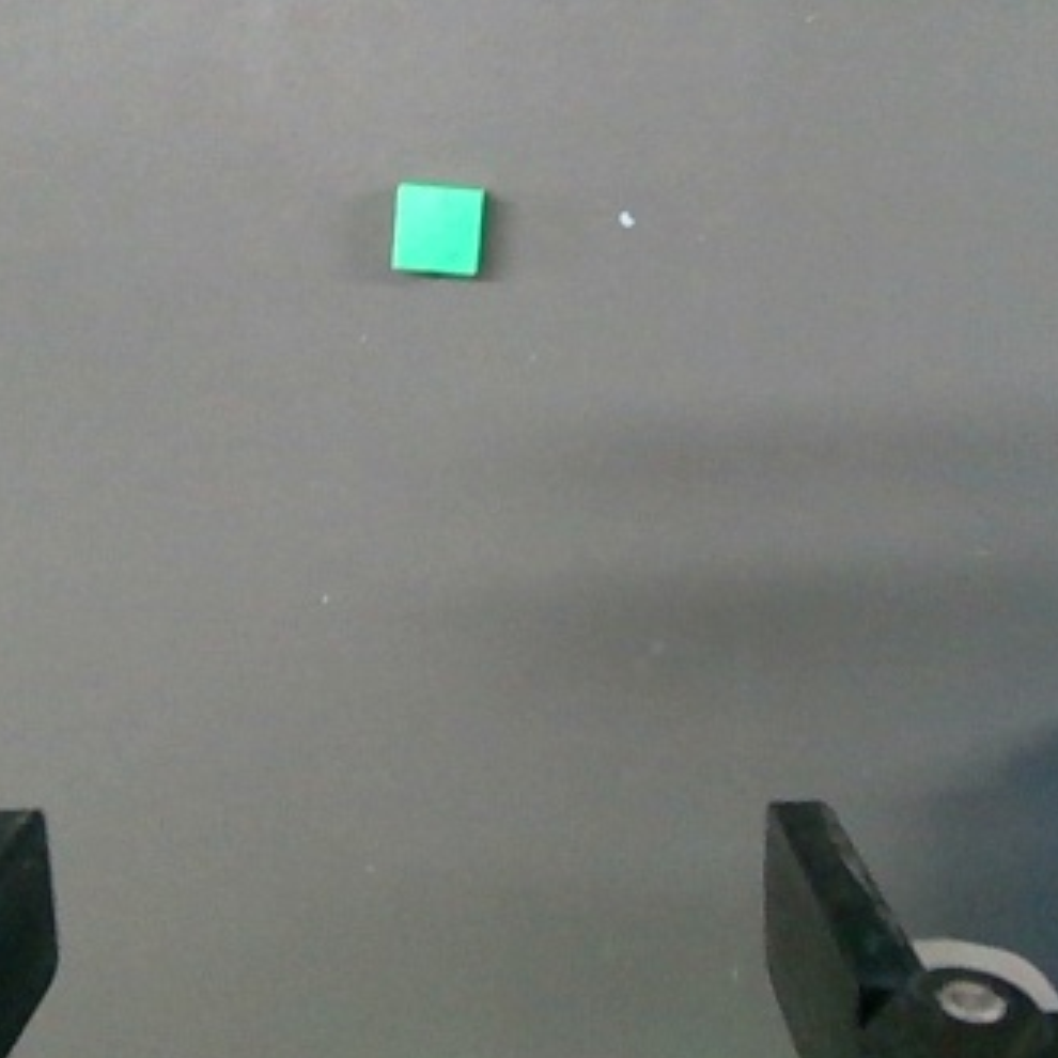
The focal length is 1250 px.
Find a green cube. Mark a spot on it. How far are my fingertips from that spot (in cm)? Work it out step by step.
Where the fingertips would meet: at (412, 890), depth ≈ 16.4 cm
Green cube: at (444, 235), depth ≈ 52.1 cm
Ahead = object depth − fingertip depth = 52.1 − 16.4 = 35.7 cm
Right of the fingertips ≈ -0.9 cm
Down from the fingertips ≈ -14.0 cm
Straight-line distance = √(ahead² + right² + down²) = √(35.7² + (-0.9)² + (-14.0)²) = 38.4 cm
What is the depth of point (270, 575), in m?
0.591
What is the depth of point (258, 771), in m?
0.613
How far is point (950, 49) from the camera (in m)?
0.534
